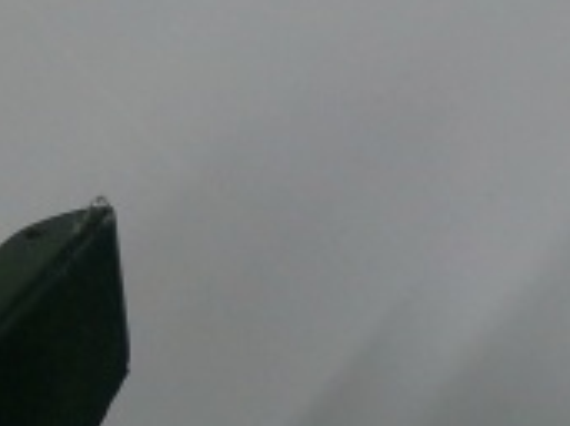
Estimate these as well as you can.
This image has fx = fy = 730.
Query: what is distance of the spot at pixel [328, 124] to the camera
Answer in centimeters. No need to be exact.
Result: 18 cm from the camera.
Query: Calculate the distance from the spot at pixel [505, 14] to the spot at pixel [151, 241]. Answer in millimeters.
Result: My estimate is 105 mm.
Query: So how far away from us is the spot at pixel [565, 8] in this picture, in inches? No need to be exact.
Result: 7 in.
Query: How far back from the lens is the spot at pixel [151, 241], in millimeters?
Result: 174 mm.
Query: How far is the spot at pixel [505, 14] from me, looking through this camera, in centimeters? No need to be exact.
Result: About 18 cm from the camera.
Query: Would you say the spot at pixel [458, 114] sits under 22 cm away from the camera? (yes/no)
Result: Yes
